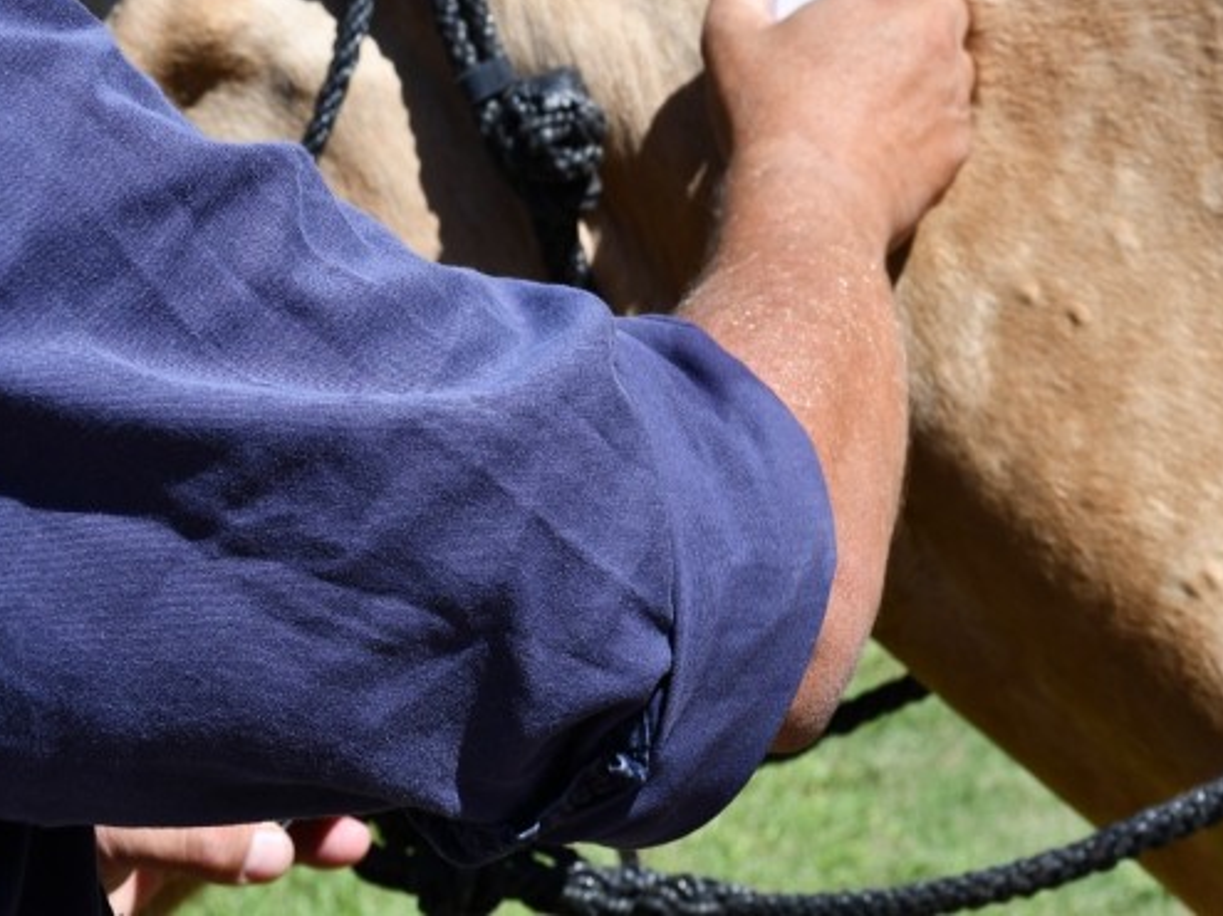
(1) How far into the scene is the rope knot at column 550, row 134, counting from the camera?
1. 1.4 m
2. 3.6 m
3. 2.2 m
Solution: 1
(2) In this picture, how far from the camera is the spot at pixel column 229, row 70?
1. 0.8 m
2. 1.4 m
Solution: 2
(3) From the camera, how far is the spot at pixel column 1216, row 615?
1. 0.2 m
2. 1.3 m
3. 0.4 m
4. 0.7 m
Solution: 2
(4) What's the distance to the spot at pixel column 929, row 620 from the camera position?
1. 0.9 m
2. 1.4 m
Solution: 2
